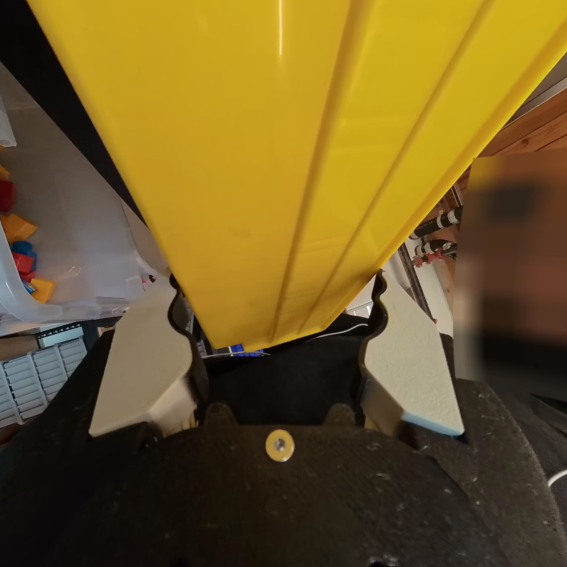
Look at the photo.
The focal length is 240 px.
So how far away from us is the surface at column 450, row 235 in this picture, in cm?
205.4 cm
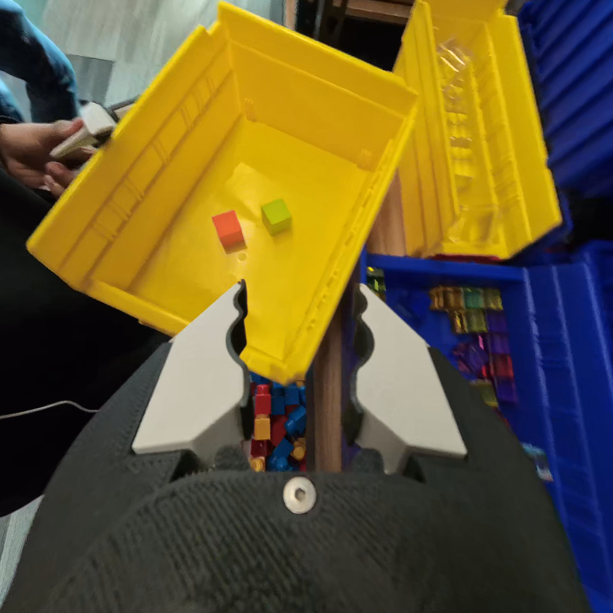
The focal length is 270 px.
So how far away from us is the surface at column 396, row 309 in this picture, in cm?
31.1 cm
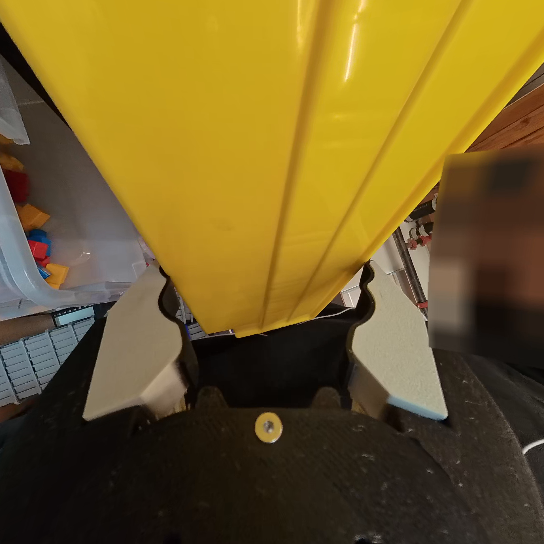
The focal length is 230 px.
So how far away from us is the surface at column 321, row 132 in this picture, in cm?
7.0 cm
